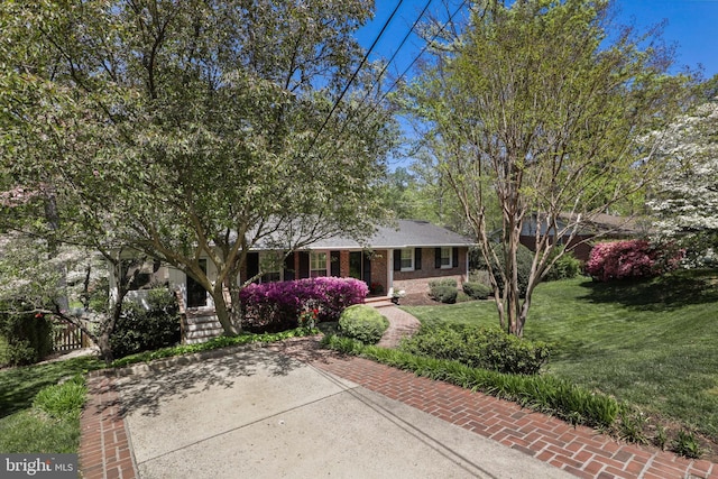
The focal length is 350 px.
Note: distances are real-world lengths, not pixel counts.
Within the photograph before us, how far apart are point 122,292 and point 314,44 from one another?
702cm

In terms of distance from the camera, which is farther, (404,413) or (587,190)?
(587,190)

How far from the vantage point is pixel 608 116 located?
6285mm

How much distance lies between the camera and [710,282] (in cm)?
1200

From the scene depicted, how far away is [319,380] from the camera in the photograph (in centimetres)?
641

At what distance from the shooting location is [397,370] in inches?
268

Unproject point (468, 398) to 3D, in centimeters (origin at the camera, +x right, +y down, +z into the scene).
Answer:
(168, 245, 534)

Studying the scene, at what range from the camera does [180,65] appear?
264 inches

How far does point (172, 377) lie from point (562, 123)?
352 inches

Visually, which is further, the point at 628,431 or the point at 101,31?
the point at 101,31

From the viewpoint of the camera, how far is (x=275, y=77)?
7.32m

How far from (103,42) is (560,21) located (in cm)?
813

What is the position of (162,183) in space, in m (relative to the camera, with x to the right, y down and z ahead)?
(-3.49, -0.99, 6.15)

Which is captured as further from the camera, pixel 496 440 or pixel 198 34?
pixel 198 34

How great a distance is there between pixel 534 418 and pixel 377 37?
6045 millimetres

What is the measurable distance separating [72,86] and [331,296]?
30.0 feet

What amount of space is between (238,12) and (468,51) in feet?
15.1

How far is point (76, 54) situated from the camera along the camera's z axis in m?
6.09

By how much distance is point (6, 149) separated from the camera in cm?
459

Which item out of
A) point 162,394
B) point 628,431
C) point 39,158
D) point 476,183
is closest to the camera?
point 628,431

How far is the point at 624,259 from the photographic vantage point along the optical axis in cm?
1473

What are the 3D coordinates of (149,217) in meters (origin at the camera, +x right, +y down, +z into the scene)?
(-3.66, -0.39, 6.08)

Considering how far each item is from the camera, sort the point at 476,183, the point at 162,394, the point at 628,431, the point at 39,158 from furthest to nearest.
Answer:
the point at 476,183 → the point at 162,394 → the point at 39,158 → the point at 628,431
